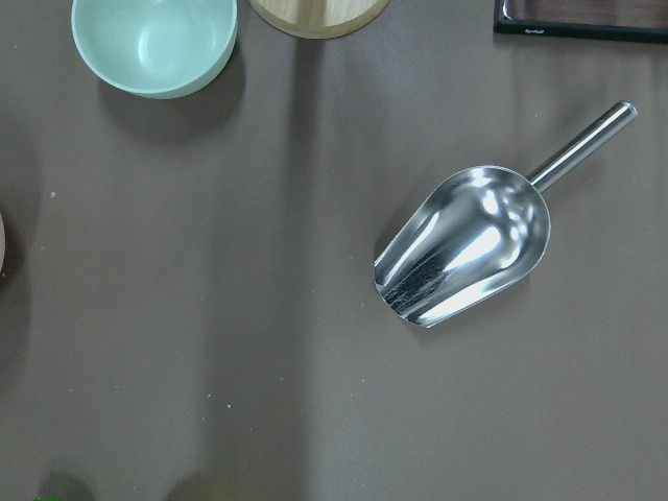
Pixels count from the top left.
Prompt: How far away from the viewer does the metal scoop at (464, 244) sit? Round it. Answer in a sentence.
Response: The z-distance from the camera to the metal scoop at (464, 244) is 39 cm.

Prompt: If I'm looking through this camera, how far away is the pale green bowl at (154, 41)? Round it. Answer in a sentence.
Response: Seen from the camera, the pale green bowl at (154, 41) lies at a depth of 43 cm.

Prompt: depth from camera for the spot at pixel (360, 330)
Round it. Answer in a sentence.
Response: In camera coordinates, the spot at pixel (360, 330) has a depth of 41 cm.

Prompt: Estimate the camera's range to the spot at pixel (610, 463). Round it. Answer in a sentence.
Response: In camera coordinates, the spot at pixel (610, 463) has a depth of 40 cm.

Prompt: Please report the distance between the lens and the spot at pixel (136, 433). Round it. Answer in a sentence.
Response: The spot at pixel (136, 433) lies at roughly 42 cm from the camera.

Prompt: Taking depth into account, what's the distance between the spot at pixel (561, 267) and the metal scoop at (464, 244)? Round it. Answer in a sentence.
Response: A string stretched from the spot at pixel (561, 267) to the metal scoop at (464, 244) would measure 9 cm.

